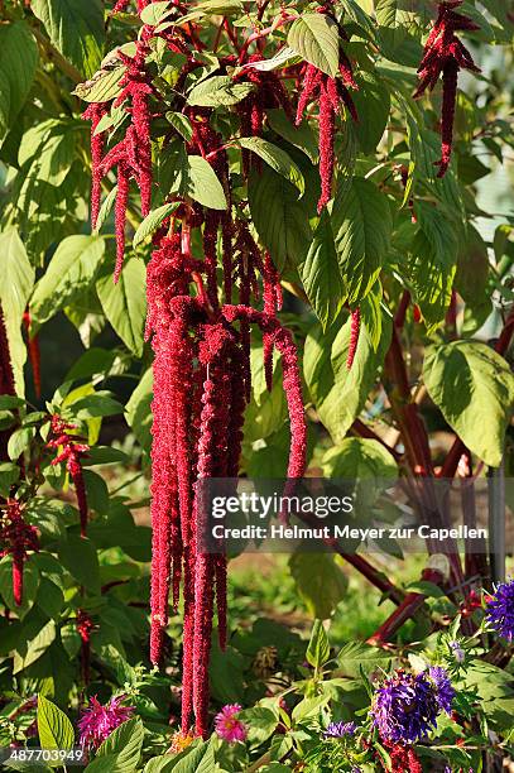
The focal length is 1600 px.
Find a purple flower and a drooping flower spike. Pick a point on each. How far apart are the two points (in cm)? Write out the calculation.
Purple flower: pixel (404, 707), depth ≈ 163.0 cm
Drooping flower spike: pixel (328, 113), depth ≈ 141.1 cm
Offset across the image ≈ 57.6 cm
Depth offset = 163.0 − 141.1 = 21.9 cm
Total distance = √(offset across the image² + depth offset²) = √(57.6² + 21.9²) = 61.6 cm
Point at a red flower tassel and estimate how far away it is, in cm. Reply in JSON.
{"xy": [354, 337], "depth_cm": 162.4}
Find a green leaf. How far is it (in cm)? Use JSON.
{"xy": [339, 379], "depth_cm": 190.3}
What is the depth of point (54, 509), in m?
1.887
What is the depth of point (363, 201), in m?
1.616
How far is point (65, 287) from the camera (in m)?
1.980
